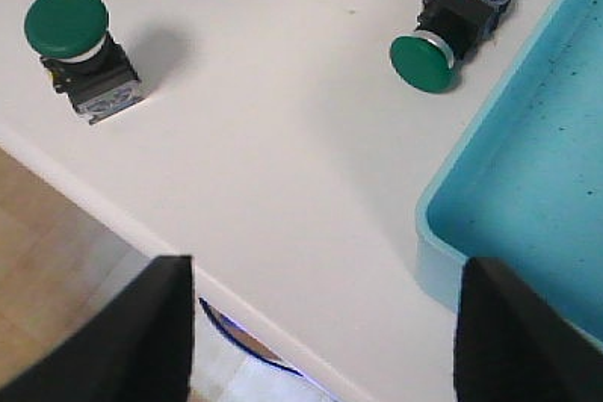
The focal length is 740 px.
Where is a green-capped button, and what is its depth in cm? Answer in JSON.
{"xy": [67, 20], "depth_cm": 34.3}
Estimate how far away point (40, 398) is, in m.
0.074
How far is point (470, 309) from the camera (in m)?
0.108
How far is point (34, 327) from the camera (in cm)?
111.1
